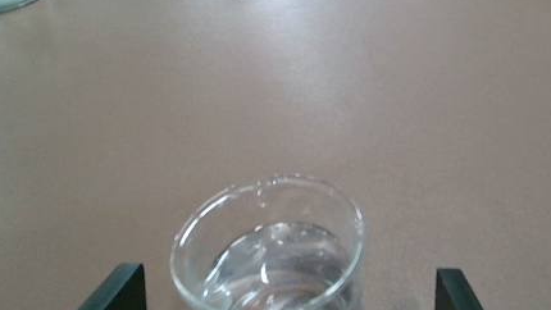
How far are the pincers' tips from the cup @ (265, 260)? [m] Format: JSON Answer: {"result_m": 0.016}
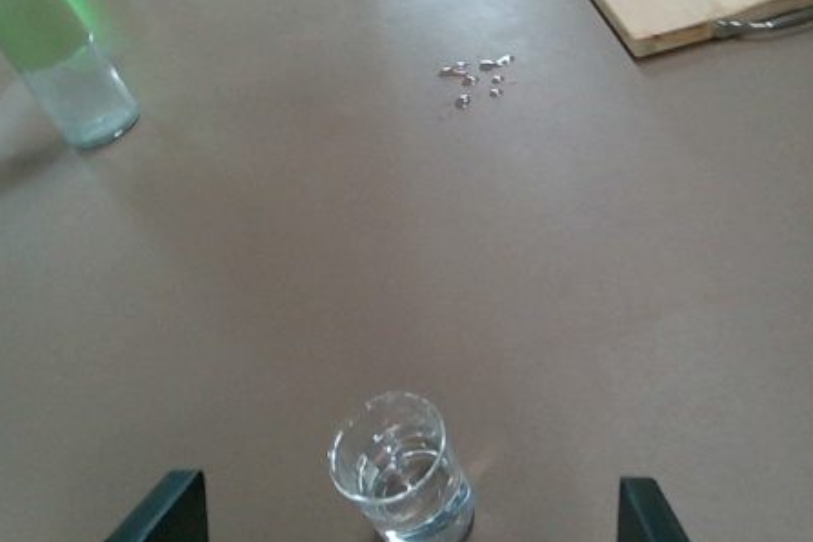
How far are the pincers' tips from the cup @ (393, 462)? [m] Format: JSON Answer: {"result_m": 0.175}
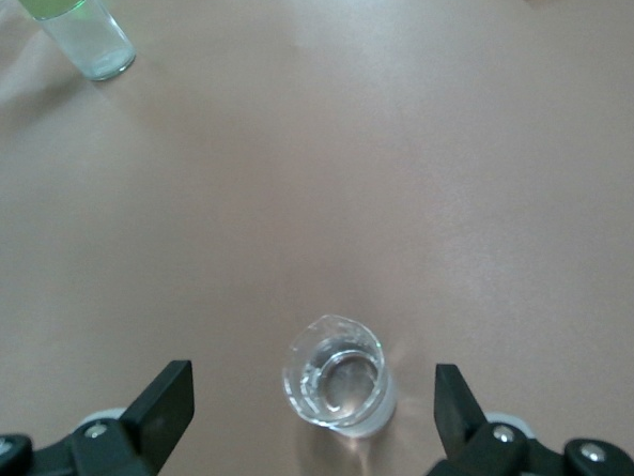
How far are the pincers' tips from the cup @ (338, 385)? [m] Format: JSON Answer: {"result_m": 0.084}
